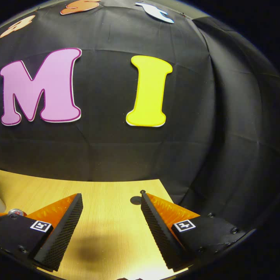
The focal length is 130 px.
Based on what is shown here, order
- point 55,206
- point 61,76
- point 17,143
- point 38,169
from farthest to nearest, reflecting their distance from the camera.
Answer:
point 38,169 > point 17,143 > point 61,76 > point 55,206

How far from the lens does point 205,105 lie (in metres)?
0.526

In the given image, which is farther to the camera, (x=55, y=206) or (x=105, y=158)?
(x=105, y=158)

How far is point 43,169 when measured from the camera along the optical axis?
1.365 feet

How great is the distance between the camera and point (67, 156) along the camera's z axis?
0.421m

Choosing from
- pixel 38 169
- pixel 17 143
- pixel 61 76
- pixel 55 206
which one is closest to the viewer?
pixel 55 206

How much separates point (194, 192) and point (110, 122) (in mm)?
671

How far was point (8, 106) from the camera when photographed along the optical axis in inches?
9.90

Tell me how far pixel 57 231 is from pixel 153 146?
18.73 inches

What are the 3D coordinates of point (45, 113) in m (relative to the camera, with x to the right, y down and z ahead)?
(-0.314, -0.110, 0.327)

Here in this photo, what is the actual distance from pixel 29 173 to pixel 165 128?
68.0 cm

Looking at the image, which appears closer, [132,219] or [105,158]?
[132,219]

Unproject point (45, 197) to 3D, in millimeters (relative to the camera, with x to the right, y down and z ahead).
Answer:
(-351, 262, 333)

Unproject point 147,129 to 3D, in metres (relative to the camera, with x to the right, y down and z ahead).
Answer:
(0.029, -0.046, 0.473)

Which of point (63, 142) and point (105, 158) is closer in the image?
point (63, 142)

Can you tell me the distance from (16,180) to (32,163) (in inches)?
6.87

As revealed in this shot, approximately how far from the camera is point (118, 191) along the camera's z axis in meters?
0.482

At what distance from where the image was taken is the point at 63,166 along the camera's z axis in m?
0.438

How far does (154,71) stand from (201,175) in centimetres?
64.0

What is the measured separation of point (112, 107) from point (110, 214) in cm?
41.5

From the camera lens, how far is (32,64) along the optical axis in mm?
230

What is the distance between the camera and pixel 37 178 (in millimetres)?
428

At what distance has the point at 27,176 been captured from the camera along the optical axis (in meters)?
0.409
